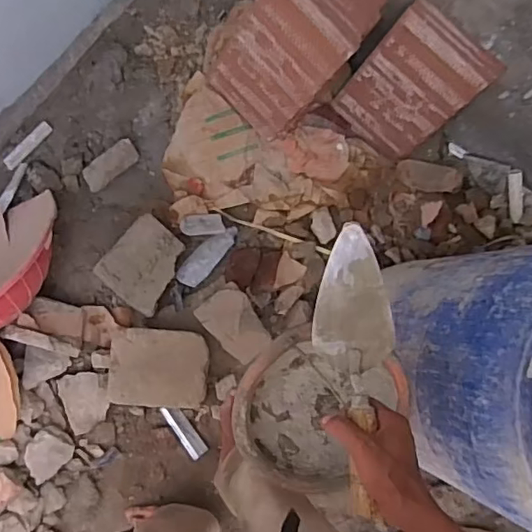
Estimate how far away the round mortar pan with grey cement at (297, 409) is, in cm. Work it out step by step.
Edges: (395, 358), (297, 492)
Actual size ≈ 24.8 cm
Size in pixels = √((395 - 297)² + (492 - 358)²) = 166 px
Focal length ≈ 560 px
Depth = focal length × actual size / size in pixels = 560 × 24.8 / 166 = 83.7 cm
